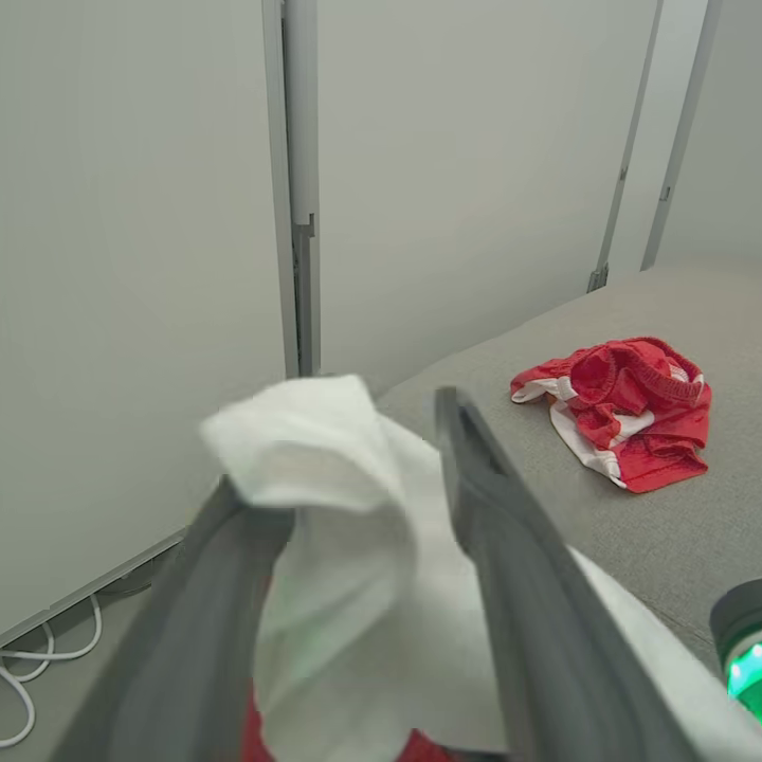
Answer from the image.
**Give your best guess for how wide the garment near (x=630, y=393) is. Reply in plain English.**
About 5.5 inches.

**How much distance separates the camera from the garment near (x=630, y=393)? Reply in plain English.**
Roughly 19.2 inches from the viewpoint.

